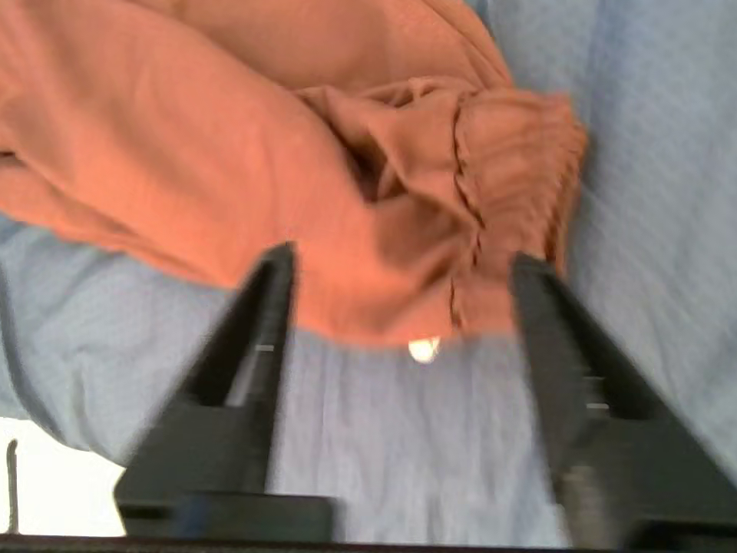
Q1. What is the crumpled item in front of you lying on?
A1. Light blue fabric

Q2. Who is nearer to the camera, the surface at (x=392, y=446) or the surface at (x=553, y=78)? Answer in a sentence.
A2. The surface at (x=553, y=78) is nearer the lens.

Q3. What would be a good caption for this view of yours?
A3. A robot gripper hovers over a crumpled orange cloth on pale blue fabric.

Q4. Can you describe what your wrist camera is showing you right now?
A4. A rumpled orange garment or cloth with a gathered, elastic-looking end lies on light blue fabric. Two dark gripper fingers reach in from the bottom of the view, and a small bright spot shows between them. A white area is visible in the bottom left corner.

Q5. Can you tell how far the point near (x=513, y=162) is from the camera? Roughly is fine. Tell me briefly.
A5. Estimated at 207 millimetres.

